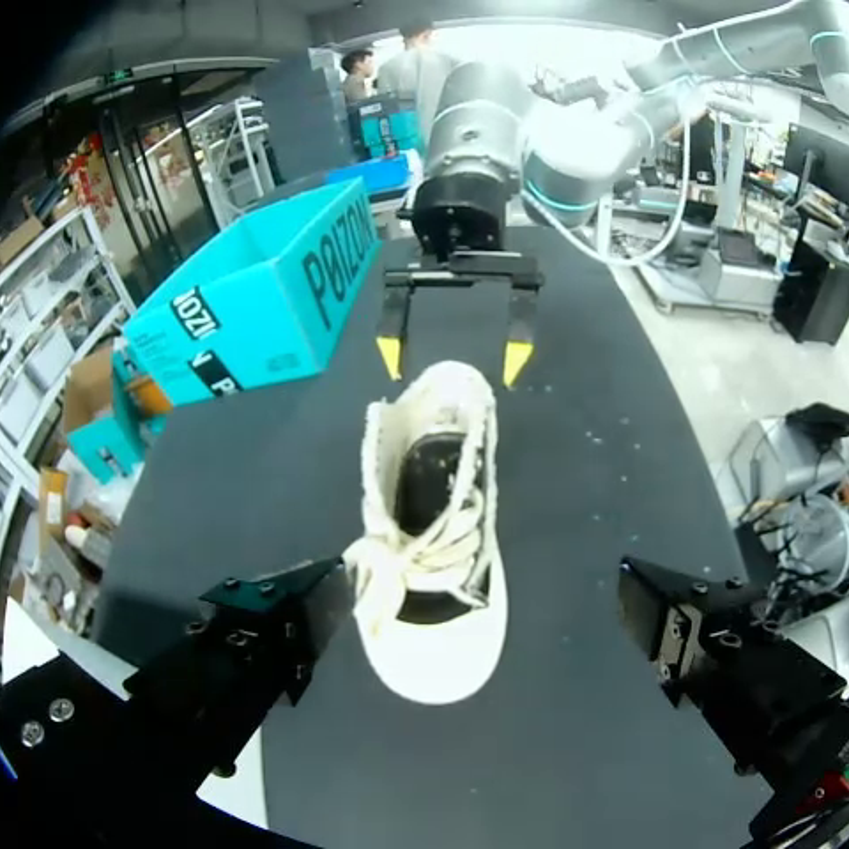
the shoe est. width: 0.075 meters
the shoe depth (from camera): 0.193 meters
